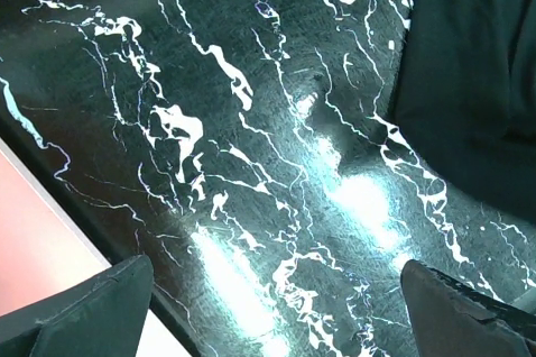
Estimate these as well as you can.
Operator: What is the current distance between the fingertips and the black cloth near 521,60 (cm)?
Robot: 31.6 centimetres.
